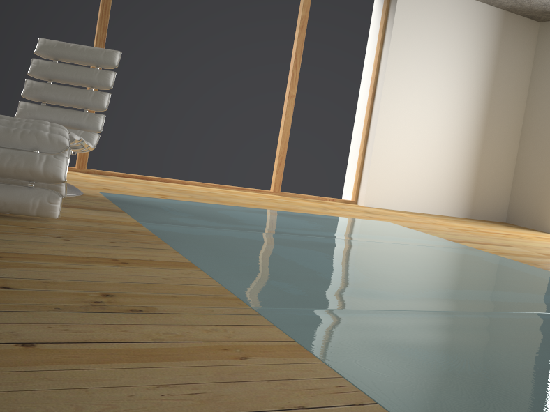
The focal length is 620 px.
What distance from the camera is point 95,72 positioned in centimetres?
413

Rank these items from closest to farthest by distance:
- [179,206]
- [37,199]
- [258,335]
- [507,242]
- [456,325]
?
[258,335] < [456,325] < [37,199] < [179,206] < [507,242]

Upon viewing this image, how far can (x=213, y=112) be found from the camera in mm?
5769

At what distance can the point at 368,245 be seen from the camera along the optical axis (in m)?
3.67

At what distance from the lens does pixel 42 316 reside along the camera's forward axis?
156 centimetres

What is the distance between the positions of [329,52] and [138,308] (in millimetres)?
4905

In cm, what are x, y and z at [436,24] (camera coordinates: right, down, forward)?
(175, -197, 655)

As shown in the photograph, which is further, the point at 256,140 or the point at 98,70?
the point at 256,140

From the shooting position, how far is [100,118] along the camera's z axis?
13.4 feet

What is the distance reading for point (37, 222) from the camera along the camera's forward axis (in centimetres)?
277

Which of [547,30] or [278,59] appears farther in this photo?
[547,30]

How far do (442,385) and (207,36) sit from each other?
15.4 ft

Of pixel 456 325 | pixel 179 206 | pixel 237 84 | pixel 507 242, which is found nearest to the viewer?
pixel 456 325

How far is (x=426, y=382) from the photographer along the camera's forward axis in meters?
1.52

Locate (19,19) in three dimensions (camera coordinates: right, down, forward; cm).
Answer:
(-204, -149, 493)

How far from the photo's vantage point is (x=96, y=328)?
1.54m

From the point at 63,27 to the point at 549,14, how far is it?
5208 mm

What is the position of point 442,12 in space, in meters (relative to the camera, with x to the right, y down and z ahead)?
(1.83, -2.11, 6.56)

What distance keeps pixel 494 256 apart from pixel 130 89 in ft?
10.9

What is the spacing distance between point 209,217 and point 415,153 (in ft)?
11.7

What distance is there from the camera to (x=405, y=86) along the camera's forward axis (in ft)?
21.3

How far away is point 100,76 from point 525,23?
17.2 ft

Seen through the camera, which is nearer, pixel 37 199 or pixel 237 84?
pixel 37 199
